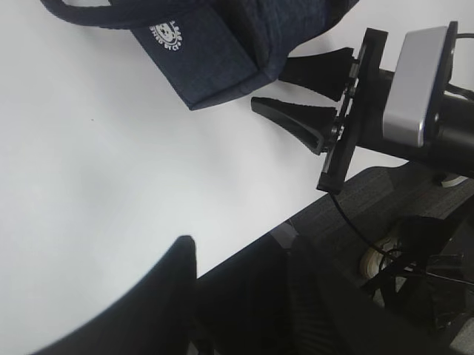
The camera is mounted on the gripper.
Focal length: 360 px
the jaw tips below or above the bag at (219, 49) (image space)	Below.
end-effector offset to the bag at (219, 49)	2 cm to the left, 6 cm up, 16 cm forward.
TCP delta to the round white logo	6 cm to the left, 7 cm up, 20 cm forward.
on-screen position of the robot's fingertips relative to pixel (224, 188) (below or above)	Below.
